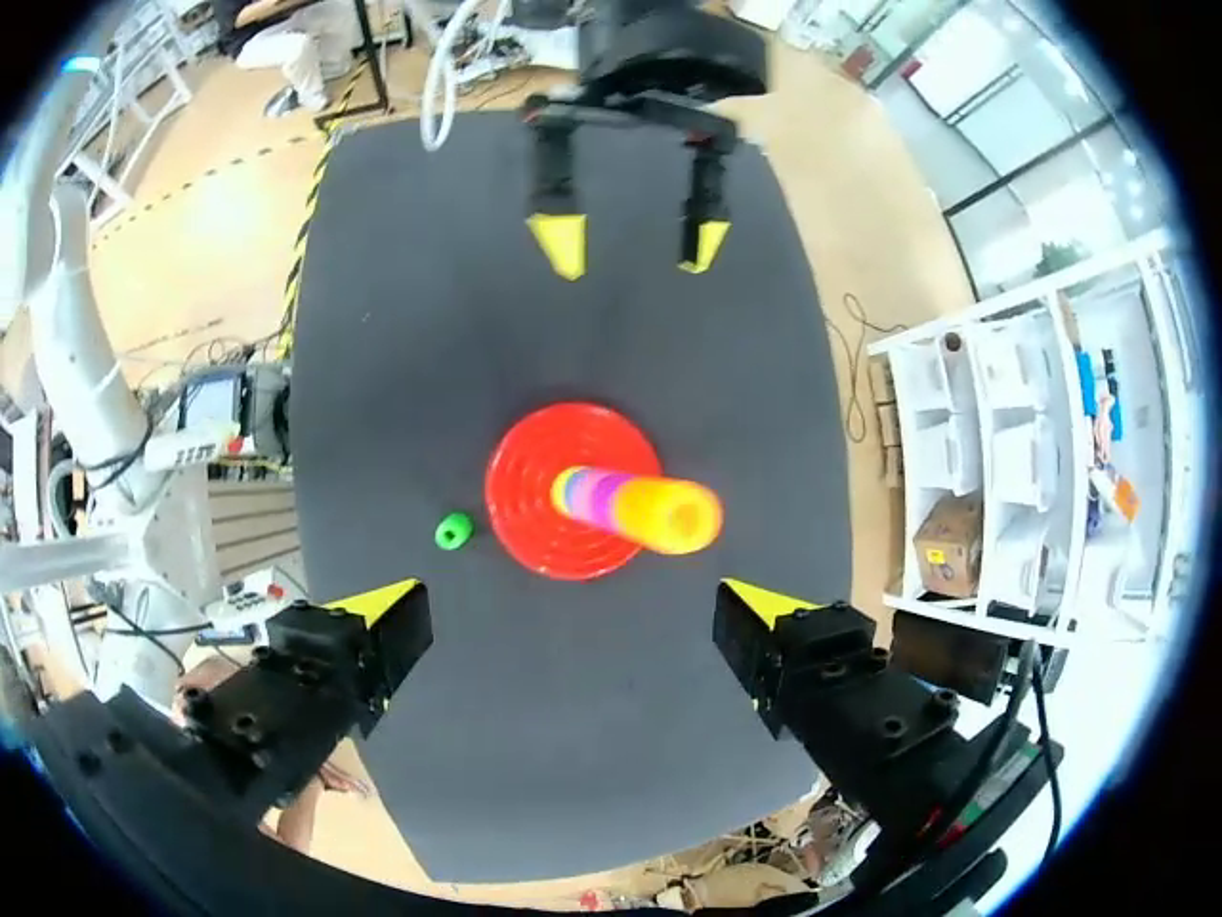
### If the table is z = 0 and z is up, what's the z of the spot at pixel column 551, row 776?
Approximately 0.00 m.

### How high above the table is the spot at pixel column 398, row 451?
Approximately 0.00 m.

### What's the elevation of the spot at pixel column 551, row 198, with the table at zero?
Approximately 0.23 m.

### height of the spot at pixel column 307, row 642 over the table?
Approximately 0.33 m.

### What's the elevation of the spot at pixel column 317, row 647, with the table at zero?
Approximately 0.33 m.

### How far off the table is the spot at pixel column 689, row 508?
Approximately 0.26 m.

